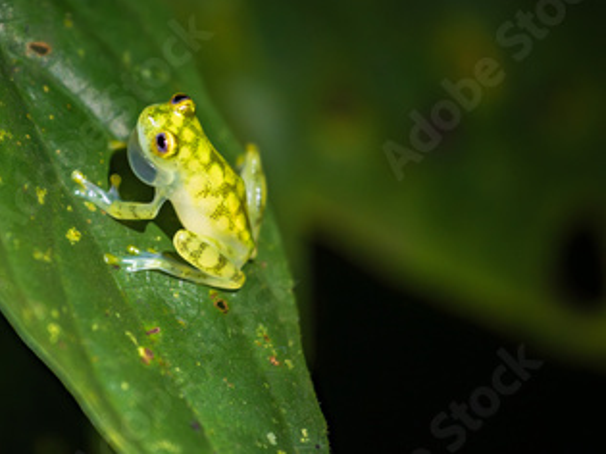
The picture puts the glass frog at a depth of one hundred sixty-three millimetres.
